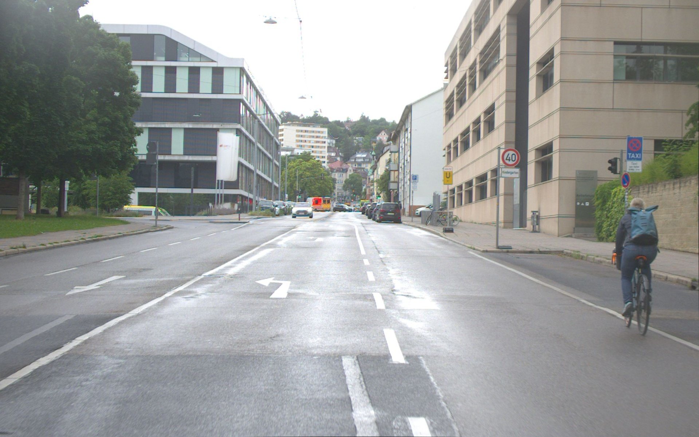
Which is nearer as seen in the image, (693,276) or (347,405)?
(347,405)

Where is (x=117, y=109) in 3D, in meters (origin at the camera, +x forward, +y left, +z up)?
(74.57, 13.72, 6.22)

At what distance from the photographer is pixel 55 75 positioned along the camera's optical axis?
66.2 meters

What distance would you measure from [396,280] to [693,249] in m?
15.9

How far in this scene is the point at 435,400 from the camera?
31.2 feet

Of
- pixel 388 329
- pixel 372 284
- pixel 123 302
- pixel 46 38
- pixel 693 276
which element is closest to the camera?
pixel 388 329

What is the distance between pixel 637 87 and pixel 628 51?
1734 mm

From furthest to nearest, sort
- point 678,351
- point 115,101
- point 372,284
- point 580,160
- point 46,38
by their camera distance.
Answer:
1. point 115,101
2. point 46,38
3. point 580,160
4. point 372,284
5. point 678,351

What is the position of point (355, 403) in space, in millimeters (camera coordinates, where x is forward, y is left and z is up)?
(9307, -64, -1403)

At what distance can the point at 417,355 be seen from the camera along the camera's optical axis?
40.4 ft

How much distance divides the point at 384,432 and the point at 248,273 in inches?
679

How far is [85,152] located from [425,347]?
6183 centimetres

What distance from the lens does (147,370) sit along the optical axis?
441 inches

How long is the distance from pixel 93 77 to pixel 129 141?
4317 mm

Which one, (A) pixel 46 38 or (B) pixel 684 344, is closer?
(B) pixel 684 344

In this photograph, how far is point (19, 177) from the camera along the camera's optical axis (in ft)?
261

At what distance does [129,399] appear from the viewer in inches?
372

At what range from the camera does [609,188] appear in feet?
155

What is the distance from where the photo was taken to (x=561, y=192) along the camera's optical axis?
183 feet

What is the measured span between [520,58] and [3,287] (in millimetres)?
55162

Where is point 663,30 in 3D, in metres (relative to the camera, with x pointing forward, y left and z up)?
(53.87, -13.64, 7.87)

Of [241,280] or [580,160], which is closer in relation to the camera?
[241,280]

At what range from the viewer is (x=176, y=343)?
43.0ft
